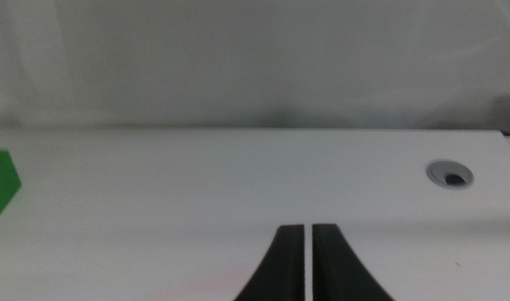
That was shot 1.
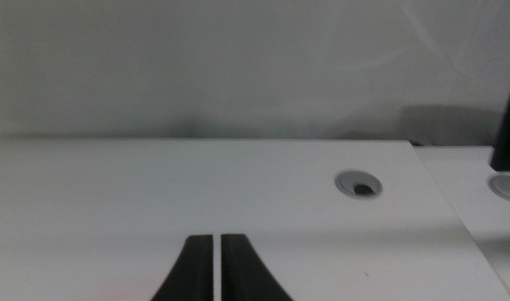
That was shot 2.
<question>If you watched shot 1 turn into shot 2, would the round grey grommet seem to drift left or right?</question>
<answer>Left.</answer>
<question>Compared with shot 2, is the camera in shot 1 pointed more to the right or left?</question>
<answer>Left.</answer>
